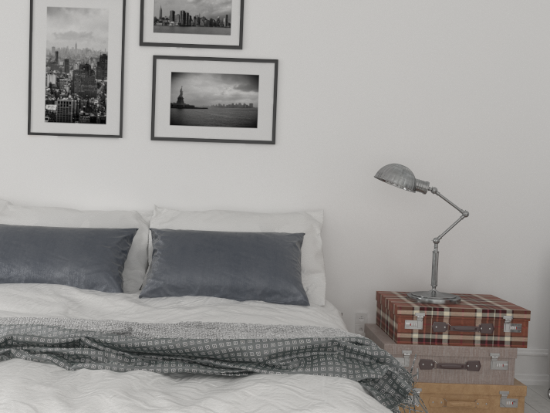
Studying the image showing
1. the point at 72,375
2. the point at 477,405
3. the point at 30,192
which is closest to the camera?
the point at 72,375

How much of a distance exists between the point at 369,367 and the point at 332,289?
6.24ft

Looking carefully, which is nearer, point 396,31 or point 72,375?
point 72,375

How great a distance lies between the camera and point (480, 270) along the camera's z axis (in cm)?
408

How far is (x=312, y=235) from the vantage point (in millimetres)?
3788

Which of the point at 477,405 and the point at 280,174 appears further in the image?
the point at 280,174

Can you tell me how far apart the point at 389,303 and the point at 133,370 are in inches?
69.4

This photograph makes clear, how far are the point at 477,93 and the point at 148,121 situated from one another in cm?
191

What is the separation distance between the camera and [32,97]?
3894 mm

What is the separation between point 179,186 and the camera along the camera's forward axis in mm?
3963

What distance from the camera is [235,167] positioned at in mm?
3979

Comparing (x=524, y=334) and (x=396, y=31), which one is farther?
(x=396, y=31)

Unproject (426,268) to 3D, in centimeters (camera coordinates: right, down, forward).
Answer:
(89, 36, 406)

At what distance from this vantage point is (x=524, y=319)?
3367 mm

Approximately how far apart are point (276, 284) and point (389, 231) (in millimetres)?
1012

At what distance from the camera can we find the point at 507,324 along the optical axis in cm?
336

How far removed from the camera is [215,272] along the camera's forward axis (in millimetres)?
3304

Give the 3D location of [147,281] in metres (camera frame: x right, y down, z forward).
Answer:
(-0.62, 0.37, 3.30)

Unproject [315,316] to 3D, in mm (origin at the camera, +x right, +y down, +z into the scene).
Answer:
(186, 504, 3128)

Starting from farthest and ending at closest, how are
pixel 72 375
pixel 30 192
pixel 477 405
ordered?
pixel 30 192 > pixel 477 405 > pixel 72 375

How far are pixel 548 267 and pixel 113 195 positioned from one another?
2585mm

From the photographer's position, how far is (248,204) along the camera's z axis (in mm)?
3989

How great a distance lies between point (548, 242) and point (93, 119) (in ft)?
9.02
